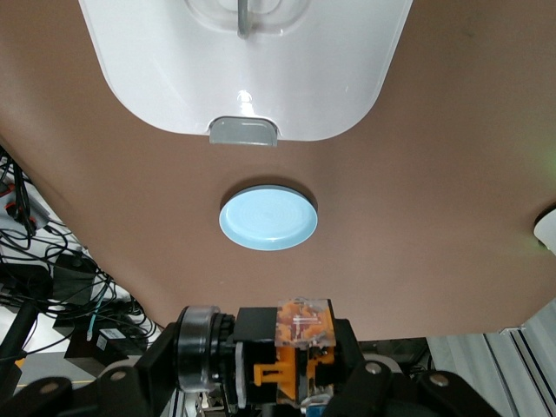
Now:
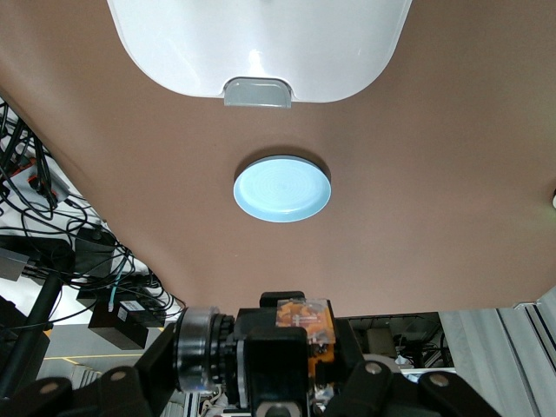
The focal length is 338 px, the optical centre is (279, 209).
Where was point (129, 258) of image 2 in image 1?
[110, 285]
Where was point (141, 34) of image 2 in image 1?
[126, 74]
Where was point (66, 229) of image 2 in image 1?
[44, 256]
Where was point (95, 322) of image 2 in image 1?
[72, 352]
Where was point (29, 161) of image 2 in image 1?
[8, 187]
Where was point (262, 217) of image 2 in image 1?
[248, 245]
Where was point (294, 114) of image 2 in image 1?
[280, 149]
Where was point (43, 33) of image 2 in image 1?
[27, 63]
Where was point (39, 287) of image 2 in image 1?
[13, 315]
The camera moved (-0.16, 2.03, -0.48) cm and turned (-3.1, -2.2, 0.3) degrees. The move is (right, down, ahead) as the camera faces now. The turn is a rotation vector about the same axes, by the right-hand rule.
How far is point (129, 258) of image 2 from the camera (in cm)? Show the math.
Match in image 1: (110, 285)
Lens distortion: small
Without the rotation = (110, 285) rotated by (3.1, 2.2, -0.3) degrees = (128, 266)
Parallax in y = 266 − 258 = 8 px, too small to triangulate
Estimated depth ≈ 89.9 cm
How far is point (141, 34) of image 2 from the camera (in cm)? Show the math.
Match in image 1: (126, 74)
Lens distortion: small
Without the rotation = (126, 74) rotated by (3.1, 2.2, -0.3) degrees = (137, 56)
Parallax in y = 56 − 34 = 22 px
Pixels from centre = 56 − 209 = -153 px
Depth = (focal length × move down − pixels from centre × move ahead) ÷ parallax = (338 × 2.03 − (-153) × (-0.48)) ÷ 22 = (686.14 − 73.44) ÷ 22 = 612.7 ÷ 22 = 27.9 cm
